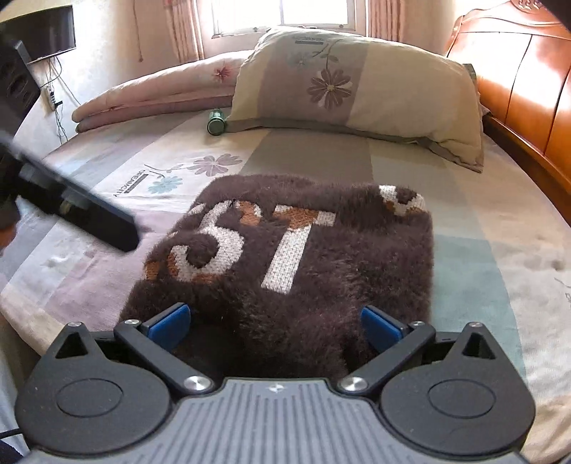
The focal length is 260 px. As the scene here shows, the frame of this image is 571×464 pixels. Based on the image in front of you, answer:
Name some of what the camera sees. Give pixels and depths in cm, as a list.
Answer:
- bed (481, 250): 31.2 cm
- pillow (357, 82): 53.7 cm
- folded brown sweater (303, 256): 20.3 cm

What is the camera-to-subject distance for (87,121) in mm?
1200

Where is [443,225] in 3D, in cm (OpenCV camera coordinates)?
(26.2, -4.4, 36.1)

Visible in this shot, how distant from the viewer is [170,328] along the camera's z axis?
110mm

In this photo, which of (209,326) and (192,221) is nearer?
(209,326)

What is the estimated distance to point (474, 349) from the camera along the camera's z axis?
0.07 m

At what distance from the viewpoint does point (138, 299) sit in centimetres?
19.5

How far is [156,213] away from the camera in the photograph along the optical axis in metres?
0.43

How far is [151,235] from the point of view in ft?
1.28

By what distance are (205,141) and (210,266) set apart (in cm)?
58.9

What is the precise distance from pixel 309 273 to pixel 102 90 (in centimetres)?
360.2

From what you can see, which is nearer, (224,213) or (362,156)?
(224,213)

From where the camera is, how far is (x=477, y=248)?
0.32 meters

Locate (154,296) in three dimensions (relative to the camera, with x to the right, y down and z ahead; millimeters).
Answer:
(-97, 35, 191)

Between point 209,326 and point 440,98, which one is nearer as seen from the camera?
point 209,326

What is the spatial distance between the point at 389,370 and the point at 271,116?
2.414 feet

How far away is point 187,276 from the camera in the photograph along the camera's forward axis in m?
0.19

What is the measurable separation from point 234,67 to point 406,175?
0.76 m
